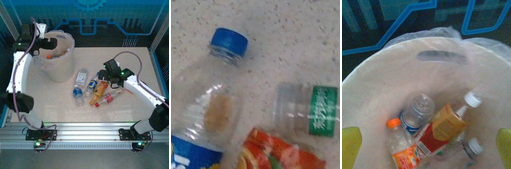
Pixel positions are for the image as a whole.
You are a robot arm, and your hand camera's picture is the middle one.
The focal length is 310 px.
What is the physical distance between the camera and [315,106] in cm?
22.2

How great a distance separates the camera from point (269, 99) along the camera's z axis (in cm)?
28.2

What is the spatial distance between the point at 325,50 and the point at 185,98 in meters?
0.130

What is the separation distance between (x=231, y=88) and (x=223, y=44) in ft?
0.121

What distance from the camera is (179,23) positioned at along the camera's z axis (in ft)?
1.049

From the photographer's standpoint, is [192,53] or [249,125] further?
[192,53]

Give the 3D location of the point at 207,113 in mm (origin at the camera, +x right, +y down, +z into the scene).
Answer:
(-37, 23, 241)

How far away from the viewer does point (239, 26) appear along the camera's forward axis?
0.305 m

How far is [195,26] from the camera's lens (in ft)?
1.033

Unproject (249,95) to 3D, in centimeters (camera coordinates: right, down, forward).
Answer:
(-0.5, 1.1, 28.7)

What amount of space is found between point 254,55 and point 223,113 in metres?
0.069

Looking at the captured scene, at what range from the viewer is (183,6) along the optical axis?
32.3cm

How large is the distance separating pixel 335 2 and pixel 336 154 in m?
0.139

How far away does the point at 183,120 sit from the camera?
0.237 meters

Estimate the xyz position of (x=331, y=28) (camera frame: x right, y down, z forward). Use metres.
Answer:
(0.069, -0.051, 0.284)

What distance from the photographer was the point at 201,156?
23.1 centimetres

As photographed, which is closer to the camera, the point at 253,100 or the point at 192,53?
the point at 253,100

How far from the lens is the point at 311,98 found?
225mm

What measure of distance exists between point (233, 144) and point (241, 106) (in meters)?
0.035

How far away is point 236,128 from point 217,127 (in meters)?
0.039
